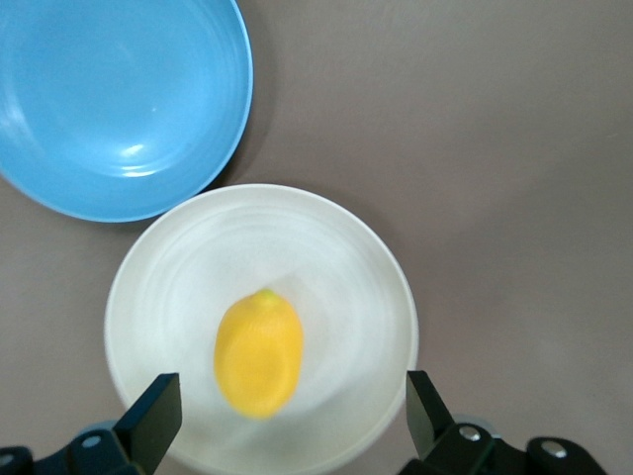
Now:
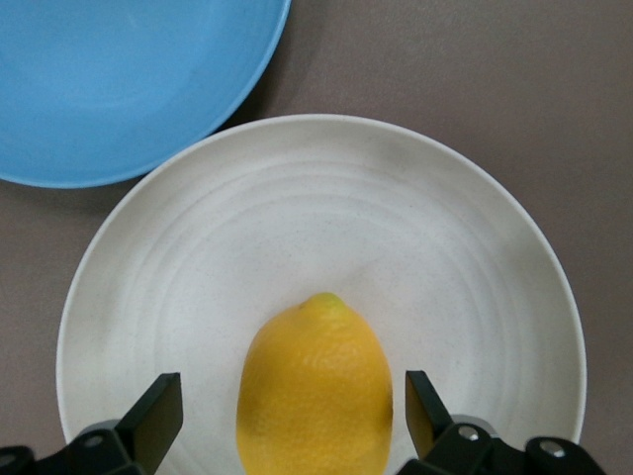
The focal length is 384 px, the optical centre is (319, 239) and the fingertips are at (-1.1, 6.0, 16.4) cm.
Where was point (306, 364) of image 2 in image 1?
[250, 329]
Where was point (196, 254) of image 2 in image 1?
[189, 261]
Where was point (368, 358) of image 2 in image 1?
[290, 326]
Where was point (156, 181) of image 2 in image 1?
[165, 220]
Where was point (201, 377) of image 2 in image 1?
[192, 338]
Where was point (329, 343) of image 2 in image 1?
[264, 319]
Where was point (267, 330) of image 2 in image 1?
[232, 309]
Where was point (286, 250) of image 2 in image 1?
[246, 259]
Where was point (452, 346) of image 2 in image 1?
[348, 320]
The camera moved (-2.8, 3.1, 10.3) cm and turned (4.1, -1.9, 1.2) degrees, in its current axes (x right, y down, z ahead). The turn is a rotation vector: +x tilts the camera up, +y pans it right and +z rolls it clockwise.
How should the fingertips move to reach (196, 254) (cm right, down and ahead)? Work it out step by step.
Match in image 1: (189, 261)
Lens distortion: small
Corrected for the turn = (189, 261) rotated by (-4.1, 1.9, -1.2) degrees = (203, 291)
Parallax in y = 291 - 254 = 37 px
Pixels from centre = 291 - 239 = 52 px
Depth = (focal length · move down - pixels from centre · move ahead) / parallax = (384 · 3.1 - 52 · 10.3) / 37 = (1190.4 - 535.6) / 37 = 654.8 / 37 = 17.7 cm
Right of the camera = (x - centre x) · depth / focal length = (196 - 319) · 17.7 / 384 = -5.7 cm
Down from the camera = (y - centre y) · depth / focal length = (254 - 239) · 17.7 / 384 = 0.7 cm
From the fingertips = (right, down, depth) - fingertips = (-5.7, 0.7, 17.7) - (-1.1, 6.0, 16.4) = (-4.6, -5.3, 1.3) cm
Would the fingertips close on that exact spot? no
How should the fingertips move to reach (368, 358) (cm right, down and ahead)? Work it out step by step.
Match in image 1: (290, 326)
Lens distortion: small
Corrected for the turn = (290, 326) rotated by (-4.1, 1.9, -1.2) degrees = (305, 356)
Parallax in x = 305 - 368 = -63 px
Pixels from centre = 305 - 319 = -14 px
Depth = (focal length · move right - pixels from centre · move ahead) / parallax = (384 · (-2.8) - (-14) · 10.3) / (-63) = (-1075.2 - (-144.2)) / (-63) = -931 / (-63) = 14.8 cm
Right of the camera = (x - centre x) · depth / focal length = (368 - 319) · 14.8 / 384 = 1.9 cm
Down from the camera = (y - centre y) · depth / focal length = (358 - 239) · 14.8 / 384 = 4.6 cm
From the fingertips = (right, down, depth) - fingertips = (1.9, 4.6, 14.8) - (-1.1, 6.0, 16.4) = (3.0, -1.4, -1.6) cm
Would the fingertips close on that exact spot? maybe
